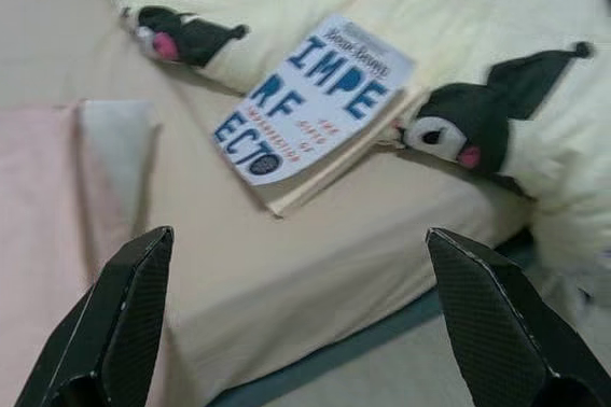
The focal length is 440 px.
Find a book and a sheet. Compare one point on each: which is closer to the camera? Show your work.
Book: pixel (320, 111), depth ~ 46.3 cm
Sheet: pixel (267, 289), depth ~ 41.3 cm
Compare the depths: 41.3 < 46.3
Answer: sheet
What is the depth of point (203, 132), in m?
0.541
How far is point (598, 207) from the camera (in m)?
0.404
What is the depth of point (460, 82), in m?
0.422
